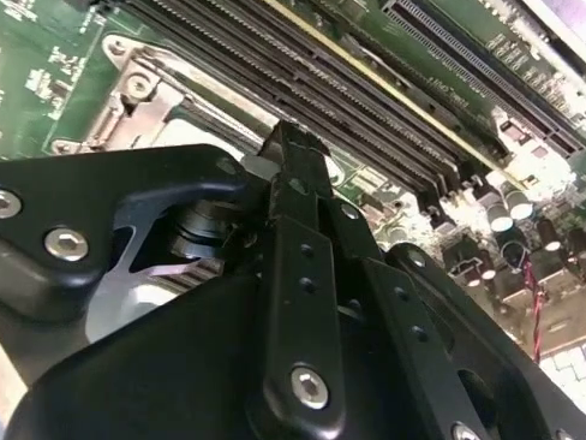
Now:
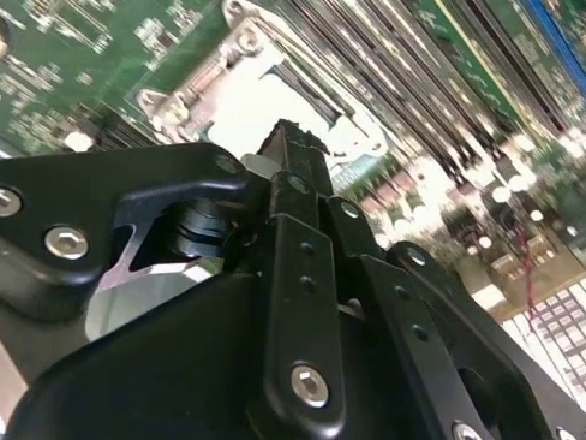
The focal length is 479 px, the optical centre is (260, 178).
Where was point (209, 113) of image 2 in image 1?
hidden
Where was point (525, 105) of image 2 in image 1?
[514, 123]
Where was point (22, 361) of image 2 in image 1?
on the gripper
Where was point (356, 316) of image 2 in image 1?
on the gripper
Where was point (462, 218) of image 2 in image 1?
[460, 246]
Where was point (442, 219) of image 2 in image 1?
[434, 248]
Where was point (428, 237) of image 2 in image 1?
hidden
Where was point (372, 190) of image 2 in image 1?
hidden
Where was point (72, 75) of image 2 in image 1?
out of view
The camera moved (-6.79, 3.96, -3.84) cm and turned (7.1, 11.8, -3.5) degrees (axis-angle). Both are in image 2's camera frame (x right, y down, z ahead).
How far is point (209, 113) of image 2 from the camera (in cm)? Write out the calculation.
In image 1: hidden, so can't triangulate
Depth by eye ≈ 20.9 cm
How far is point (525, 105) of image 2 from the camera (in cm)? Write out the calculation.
In image 1: (514, 123)
Lens distortion: small
Without the rotation = (514, 123) rotated by (-7.1, -11.8, 3.5) degrees = (399, 196)
Parallax in x = 399 - 525 = -126 px
Pixels from centre = 399 - 260 = 139 px
Depth = (focal length · move right - pixels from centre · move ahead) / parallax = (479 · (-6.79) - 139 · (-3.84)) / (-126) = (-3252.41 - (-533.76)) / (-126) = -2718.65 / (-126) = 21.6 cm
